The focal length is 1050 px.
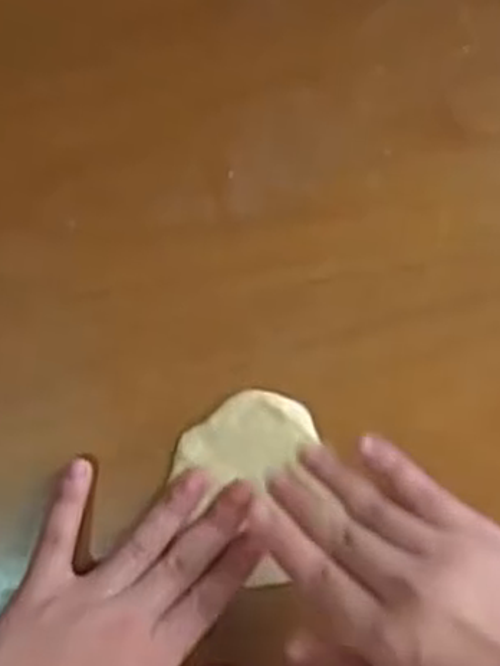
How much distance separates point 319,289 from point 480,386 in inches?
3.81

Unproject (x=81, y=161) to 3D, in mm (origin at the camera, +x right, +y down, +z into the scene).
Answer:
(-84, -85, 539)

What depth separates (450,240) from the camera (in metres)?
0.54

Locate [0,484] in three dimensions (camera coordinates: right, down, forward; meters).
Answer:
(-0.123, 0.075, 0.528)

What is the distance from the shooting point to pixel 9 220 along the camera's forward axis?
1.748ft

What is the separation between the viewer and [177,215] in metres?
0.54

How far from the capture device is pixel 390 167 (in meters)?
0.54

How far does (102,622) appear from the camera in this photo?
48.1 cm

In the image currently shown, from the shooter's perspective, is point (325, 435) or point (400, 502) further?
point (325, 435)

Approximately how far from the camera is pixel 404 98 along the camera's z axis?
0.55 m

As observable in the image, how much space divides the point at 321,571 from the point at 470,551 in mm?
67

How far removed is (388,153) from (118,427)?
198 millimetres

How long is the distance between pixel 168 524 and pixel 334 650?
0.337 feet

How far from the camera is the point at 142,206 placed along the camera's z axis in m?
0.54

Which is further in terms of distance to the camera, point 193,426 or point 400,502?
point 193,426

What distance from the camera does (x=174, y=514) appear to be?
51.1 cm

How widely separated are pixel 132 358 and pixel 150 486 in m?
0.07

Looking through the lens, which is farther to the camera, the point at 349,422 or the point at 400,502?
the point at 349,422

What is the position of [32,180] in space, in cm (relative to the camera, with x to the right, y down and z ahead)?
(-10.8, -7.5, 53.6)

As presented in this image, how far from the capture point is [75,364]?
537mm
